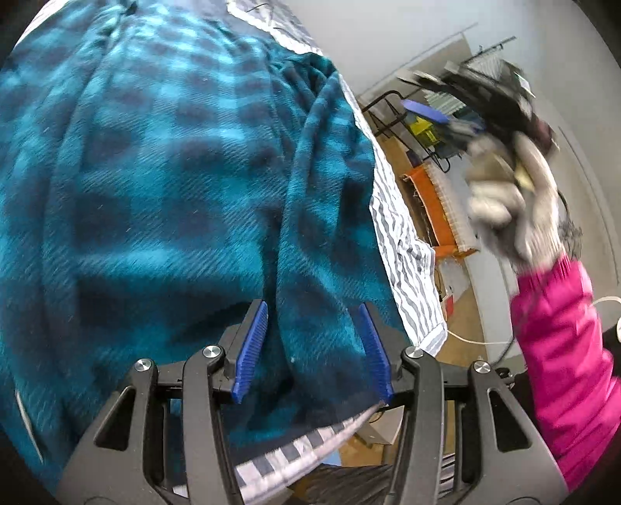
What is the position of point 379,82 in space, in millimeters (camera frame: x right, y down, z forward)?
(668, -1581, 1827)

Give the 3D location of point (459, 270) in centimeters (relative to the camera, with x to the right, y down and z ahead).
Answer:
(157.6, 25.9, 215.9)

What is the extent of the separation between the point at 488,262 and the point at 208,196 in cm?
361.6

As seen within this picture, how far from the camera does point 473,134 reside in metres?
0.15

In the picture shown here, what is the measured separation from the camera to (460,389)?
61 millimetres

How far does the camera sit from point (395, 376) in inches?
2.80

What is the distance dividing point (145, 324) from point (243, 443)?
84mm

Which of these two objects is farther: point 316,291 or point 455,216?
point 455,216

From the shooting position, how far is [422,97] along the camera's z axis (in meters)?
1.72

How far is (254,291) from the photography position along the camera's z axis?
0.416ft

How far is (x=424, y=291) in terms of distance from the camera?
0.33m

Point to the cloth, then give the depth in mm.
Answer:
[322,241], 170 mm

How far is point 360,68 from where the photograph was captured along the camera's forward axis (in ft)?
5.45

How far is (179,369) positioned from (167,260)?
5.3 centimetres

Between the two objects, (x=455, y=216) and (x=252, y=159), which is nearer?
(x=252, y=159)

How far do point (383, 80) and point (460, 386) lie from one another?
248.9 cm

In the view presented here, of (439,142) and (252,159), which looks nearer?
(252,159)

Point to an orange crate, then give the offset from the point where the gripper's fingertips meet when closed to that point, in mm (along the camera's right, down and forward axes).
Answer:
(435,206), offset (907, -326, 1415)

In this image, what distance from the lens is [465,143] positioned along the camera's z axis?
0.17 m

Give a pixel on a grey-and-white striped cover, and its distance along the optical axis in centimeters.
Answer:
(408, 249), 33.9 centimeters
